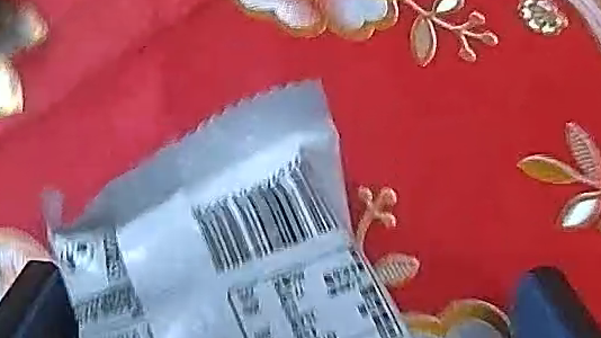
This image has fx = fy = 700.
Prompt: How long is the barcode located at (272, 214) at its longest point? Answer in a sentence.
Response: That's around 2.0 cm.

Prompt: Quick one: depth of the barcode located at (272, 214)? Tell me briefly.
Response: About 11.3 cm from the camera.

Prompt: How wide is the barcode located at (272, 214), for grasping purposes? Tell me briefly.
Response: Around 1.2 cm, I'd say.

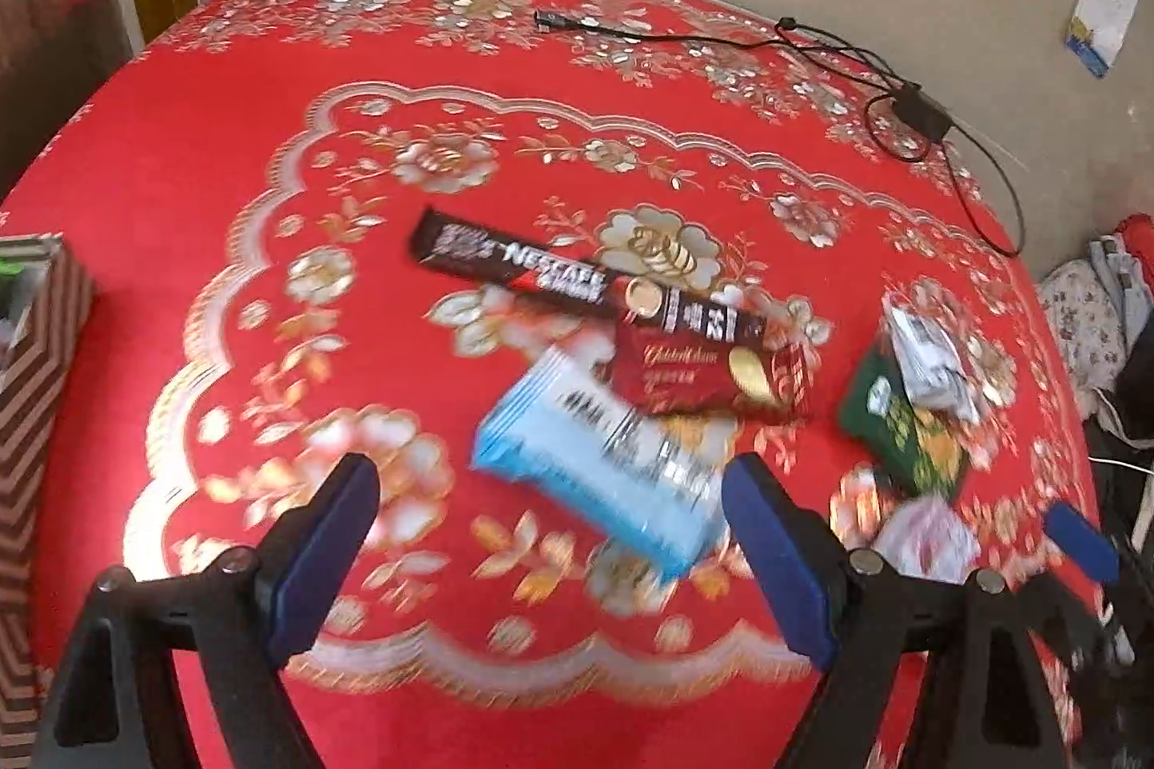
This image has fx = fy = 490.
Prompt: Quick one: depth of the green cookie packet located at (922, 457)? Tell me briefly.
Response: About 16.7 cm from the camera.

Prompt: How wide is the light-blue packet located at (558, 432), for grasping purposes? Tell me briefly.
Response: Around 3.5 cm, I'd say.

